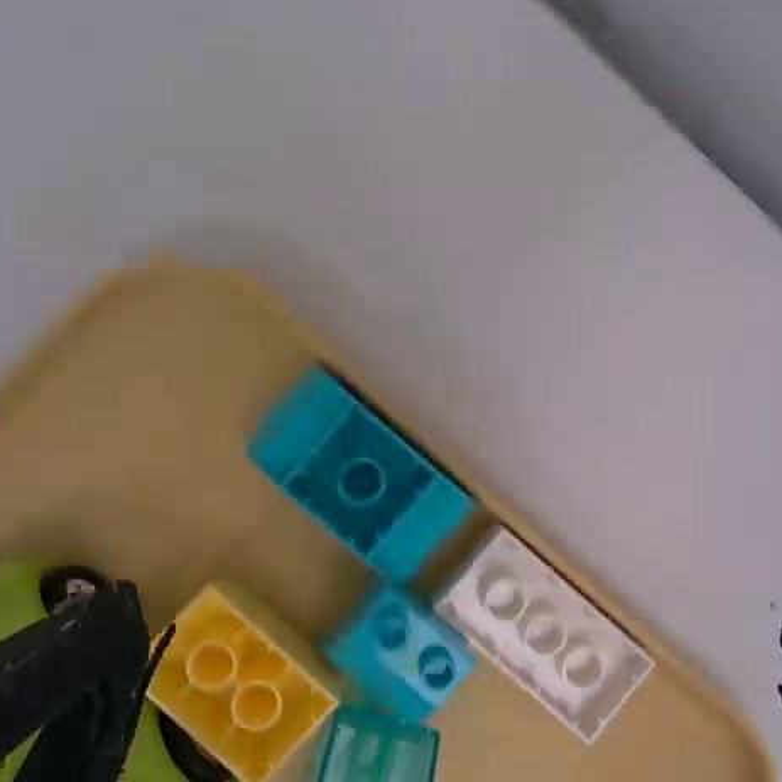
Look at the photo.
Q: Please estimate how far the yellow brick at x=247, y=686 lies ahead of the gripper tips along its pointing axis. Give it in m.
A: 0.054 m.
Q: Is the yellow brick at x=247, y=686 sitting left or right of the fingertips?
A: Left.
